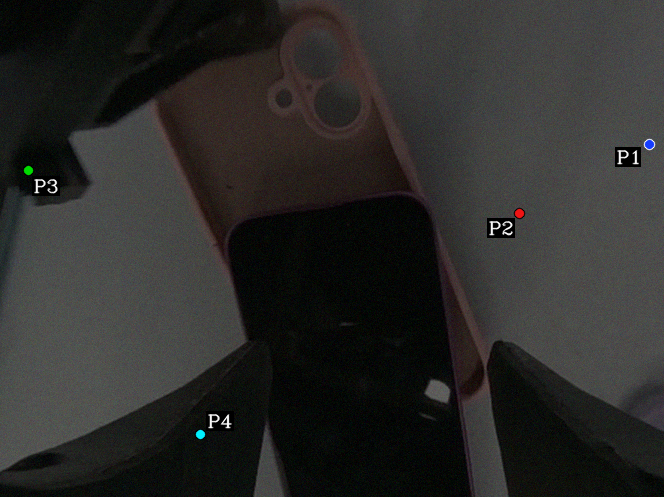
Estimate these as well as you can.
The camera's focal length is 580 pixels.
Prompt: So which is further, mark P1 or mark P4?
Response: mark P1

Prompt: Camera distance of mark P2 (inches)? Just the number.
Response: 8.2

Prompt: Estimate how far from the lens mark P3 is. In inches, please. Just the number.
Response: 5.0

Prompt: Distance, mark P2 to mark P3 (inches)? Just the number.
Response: 6.0

